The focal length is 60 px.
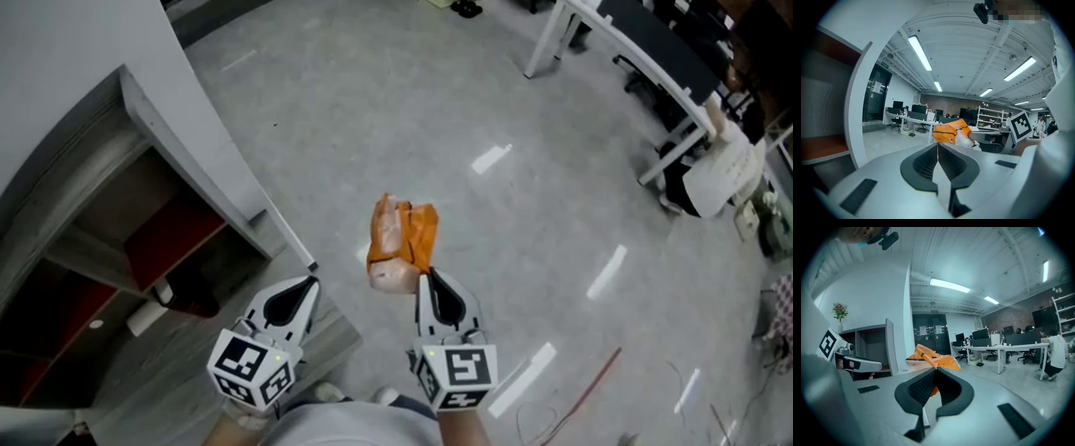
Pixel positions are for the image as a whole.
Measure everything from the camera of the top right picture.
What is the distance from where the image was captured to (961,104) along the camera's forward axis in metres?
4.424

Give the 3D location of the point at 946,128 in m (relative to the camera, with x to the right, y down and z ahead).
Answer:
(0.026, 0.056, 0.183)

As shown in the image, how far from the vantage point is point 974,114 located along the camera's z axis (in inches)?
161.79

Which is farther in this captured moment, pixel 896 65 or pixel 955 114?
pixel 955 114

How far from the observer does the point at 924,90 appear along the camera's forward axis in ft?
15.536

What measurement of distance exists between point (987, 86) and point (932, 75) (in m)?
2.939

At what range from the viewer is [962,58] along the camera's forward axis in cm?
161.1

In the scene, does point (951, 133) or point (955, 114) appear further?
point (955, 114)

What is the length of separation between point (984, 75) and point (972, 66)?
0.775 m

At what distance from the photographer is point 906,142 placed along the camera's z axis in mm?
1838

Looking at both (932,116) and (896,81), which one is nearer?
(932,116)

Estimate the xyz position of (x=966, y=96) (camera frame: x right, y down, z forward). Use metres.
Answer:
(2.028, -0.969, 4.379)

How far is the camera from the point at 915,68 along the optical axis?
241.2cm

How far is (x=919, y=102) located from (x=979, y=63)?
4.592 meters

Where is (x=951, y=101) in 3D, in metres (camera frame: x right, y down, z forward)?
(0.981, -0.630, 4.576)

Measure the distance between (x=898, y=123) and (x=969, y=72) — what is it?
12.876 ft

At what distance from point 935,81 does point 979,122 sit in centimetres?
381.2

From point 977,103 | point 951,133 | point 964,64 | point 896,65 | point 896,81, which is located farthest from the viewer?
point 977,103

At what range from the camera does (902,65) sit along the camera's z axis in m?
2.086

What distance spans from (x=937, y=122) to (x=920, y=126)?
230.6cm

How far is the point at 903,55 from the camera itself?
166.9cm

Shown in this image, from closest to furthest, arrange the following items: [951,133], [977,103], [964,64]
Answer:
[951,133] < [964,64] < [977,103]

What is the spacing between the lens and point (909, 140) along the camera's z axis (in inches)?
79.40
